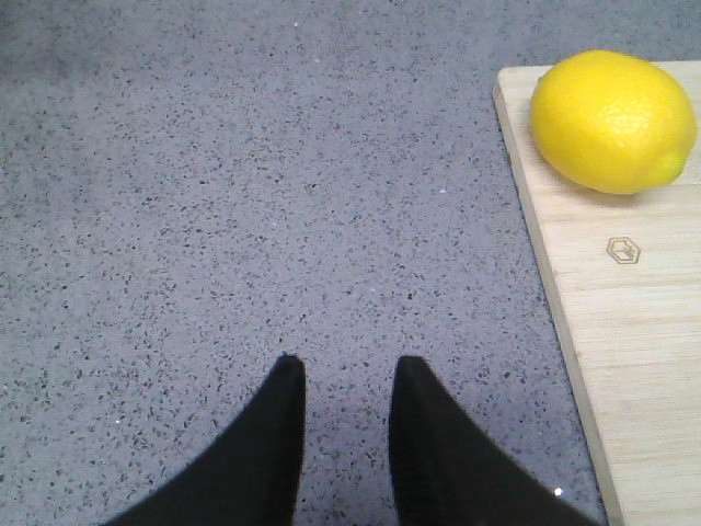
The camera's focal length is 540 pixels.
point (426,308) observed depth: 29 centimeters
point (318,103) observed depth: 36 centimeters
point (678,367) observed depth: 26 centimeters
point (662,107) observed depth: 26 centimeters
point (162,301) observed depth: 29 centimeters
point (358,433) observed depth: 26 centimeters
